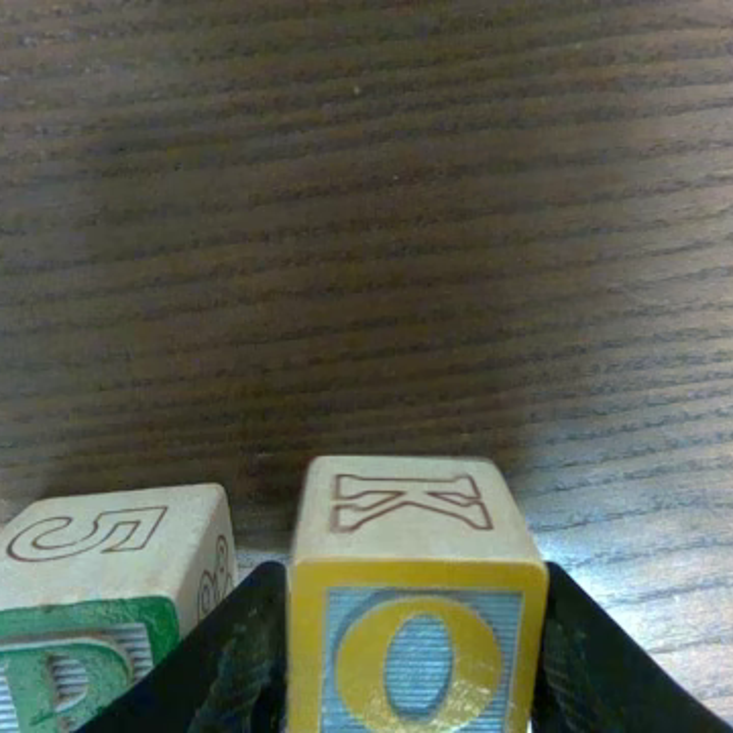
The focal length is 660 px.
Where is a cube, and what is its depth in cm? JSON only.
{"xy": [420, 577], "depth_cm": 7.3}
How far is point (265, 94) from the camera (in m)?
0.090
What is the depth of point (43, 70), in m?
0.087
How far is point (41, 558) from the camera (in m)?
0.083
